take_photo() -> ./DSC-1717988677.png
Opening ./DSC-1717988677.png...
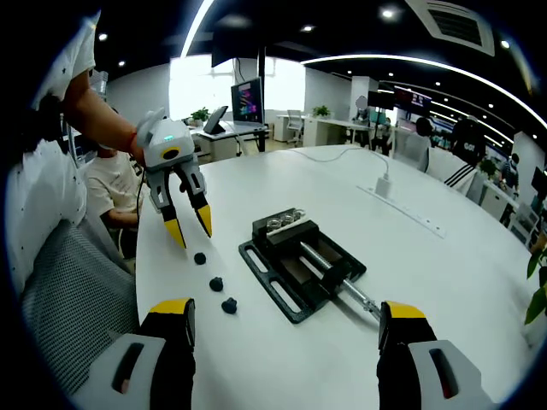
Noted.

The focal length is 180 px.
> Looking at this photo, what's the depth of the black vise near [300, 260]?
around 23.5 cm
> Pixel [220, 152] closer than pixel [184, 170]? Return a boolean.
false
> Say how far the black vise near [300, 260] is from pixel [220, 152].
around 295.6 cm
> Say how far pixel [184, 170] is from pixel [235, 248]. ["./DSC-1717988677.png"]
around 15.1 cm
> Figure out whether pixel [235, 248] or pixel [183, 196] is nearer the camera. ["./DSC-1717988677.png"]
pixel [235, 248]
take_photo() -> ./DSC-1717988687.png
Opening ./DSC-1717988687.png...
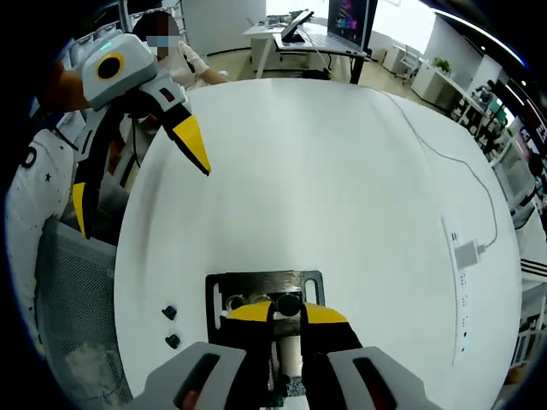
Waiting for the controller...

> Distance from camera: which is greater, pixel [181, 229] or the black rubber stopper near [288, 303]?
pixel [181, 229]
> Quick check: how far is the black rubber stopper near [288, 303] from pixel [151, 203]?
around 26.3 cm
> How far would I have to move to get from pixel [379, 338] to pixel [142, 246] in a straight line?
around 35.6 cm
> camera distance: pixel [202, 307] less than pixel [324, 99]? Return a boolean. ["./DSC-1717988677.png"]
true
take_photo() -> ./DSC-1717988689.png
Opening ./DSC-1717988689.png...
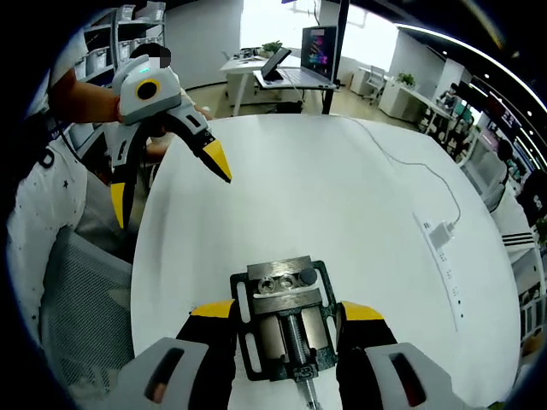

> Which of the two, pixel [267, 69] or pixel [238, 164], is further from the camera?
pixel [267, 69]
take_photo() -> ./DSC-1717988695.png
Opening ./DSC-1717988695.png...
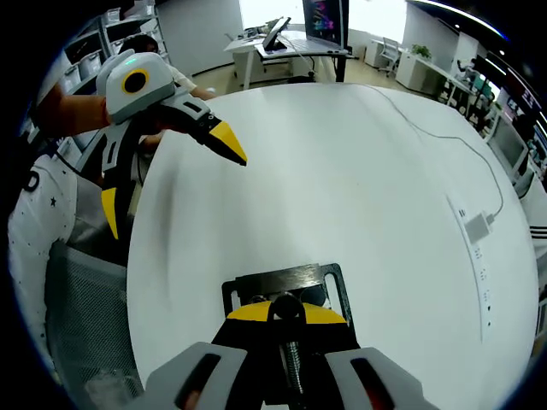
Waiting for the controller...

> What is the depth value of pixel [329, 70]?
around 169.1 cm
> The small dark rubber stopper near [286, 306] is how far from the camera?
around 11.9 cm
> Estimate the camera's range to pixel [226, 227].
around 23.4 cm
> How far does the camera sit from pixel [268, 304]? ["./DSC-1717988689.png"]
around 18.4 cm
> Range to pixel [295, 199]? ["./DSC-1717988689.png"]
around 33.1 cm
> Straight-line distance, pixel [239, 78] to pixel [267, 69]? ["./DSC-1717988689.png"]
around 214.0 cm
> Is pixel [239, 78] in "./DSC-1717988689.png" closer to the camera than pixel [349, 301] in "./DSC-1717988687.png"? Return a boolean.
false
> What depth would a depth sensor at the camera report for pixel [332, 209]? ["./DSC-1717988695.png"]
around 23.6 cm
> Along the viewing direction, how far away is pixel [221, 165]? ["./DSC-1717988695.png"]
around 28.7 cm
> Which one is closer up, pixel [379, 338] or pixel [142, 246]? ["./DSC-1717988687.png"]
pixel [379, 338]
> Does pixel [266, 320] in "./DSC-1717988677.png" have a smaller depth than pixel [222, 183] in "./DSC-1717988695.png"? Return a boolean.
true
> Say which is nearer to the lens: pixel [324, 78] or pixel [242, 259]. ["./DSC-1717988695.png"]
pixel [242, 259]
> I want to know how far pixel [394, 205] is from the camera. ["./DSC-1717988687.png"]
around 24.9 cm
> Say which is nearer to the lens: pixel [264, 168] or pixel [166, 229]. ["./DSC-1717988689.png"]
pixel [166, 229]
